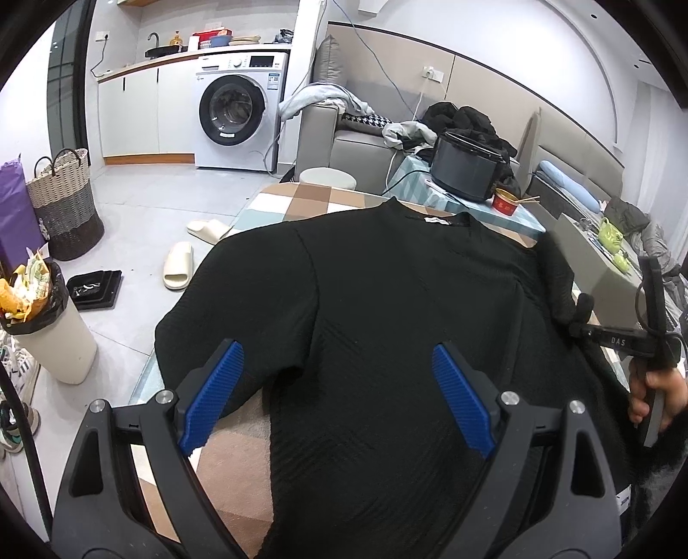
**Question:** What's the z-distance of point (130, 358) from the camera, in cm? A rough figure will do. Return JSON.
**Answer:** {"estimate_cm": 60}

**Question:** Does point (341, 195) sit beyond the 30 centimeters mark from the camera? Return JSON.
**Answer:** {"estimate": true}

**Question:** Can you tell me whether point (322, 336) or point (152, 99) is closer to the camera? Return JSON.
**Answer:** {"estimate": "point (322, 336)"}

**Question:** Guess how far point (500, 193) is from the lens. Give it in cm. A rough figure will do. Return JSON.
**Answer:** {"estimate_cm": 89}

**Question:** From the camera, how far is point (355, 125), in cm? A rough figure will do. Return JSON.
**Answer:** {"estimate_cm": 144}

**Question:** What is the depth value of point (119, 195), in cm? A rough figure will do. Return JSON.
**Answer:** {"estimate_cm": 129}

